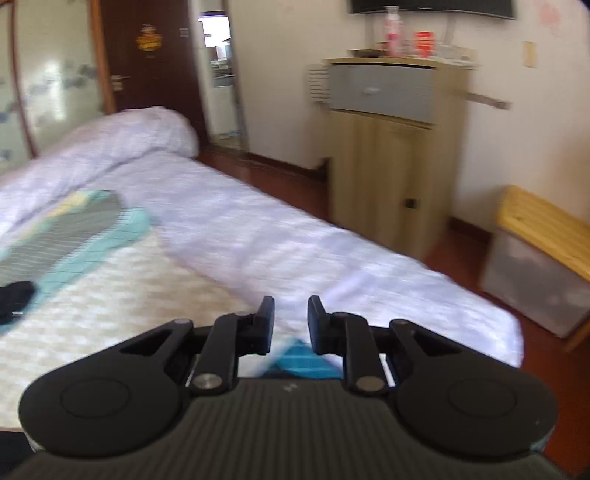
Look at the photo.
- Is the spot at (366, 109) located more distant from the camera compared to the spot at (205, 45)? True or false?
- False.
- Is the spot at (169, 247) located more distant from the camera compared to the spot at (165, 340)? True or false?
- True.
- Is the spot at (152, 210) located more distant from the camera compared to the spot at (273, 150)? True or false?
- False.
